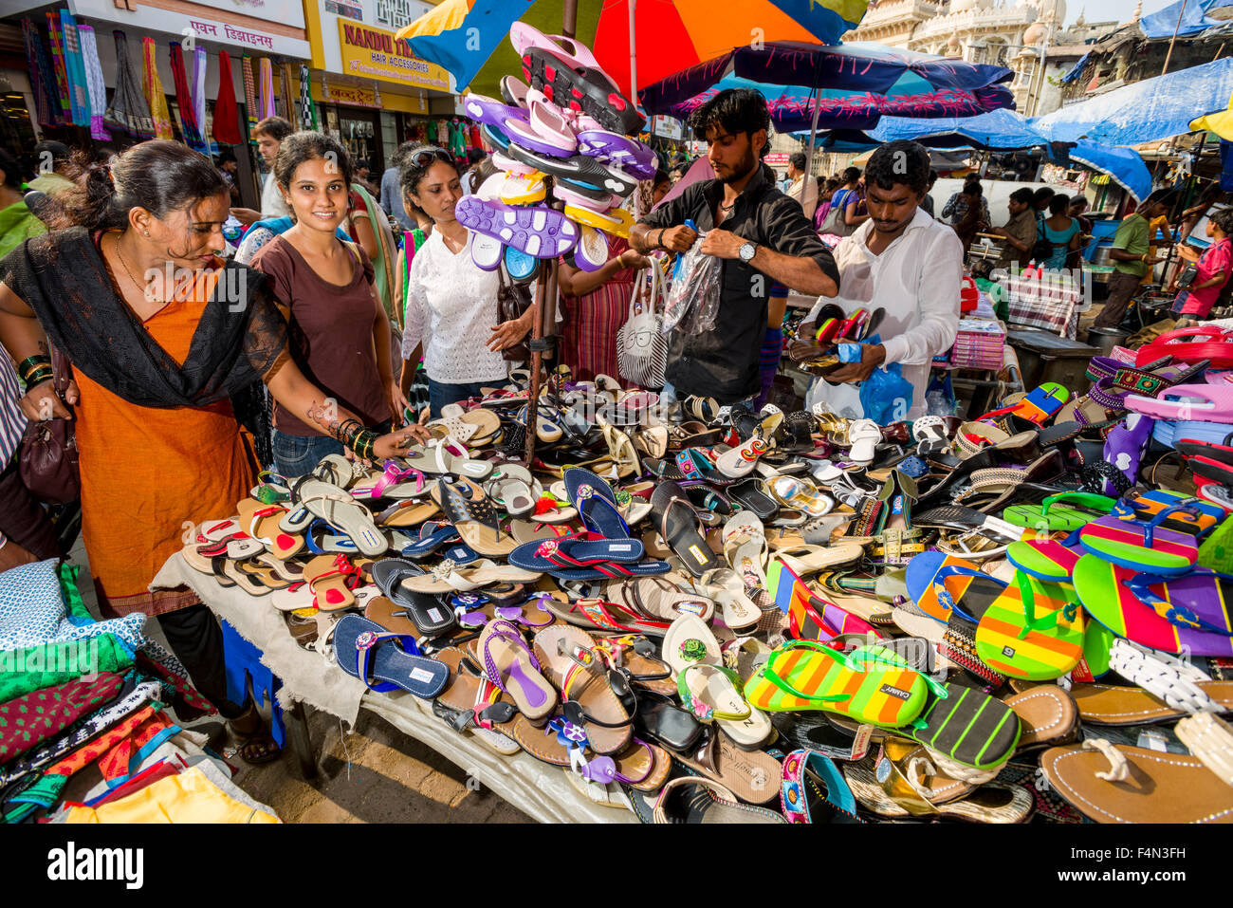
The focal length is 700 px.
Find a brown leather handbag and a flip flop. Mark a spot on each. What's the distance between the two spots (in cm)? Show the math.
Brown leather handbag: at (52, 448), depth ≈ 138.1 cm
Flip flop: at (838, 685), depth ≈ 93.0 cm
Difference in the image plane ≈ 145.3 cm
Depth difference = 138.1 - 93.0 = 45.1 cm
Straight-line distance = √(difference in the image plane² + depth difference²) = √(145.3² + 45.1²) = 152.1 cm
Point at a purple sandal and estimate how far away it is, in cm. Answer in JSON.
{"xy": [519, 226], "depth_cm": 129.7}
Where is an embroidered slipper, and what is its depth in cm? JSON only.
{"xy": [583, 686], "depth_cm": 101.1}
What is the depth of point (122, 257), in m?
1.303
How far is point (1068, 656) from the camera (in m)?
0.927
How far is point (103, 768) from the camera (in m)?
0.902
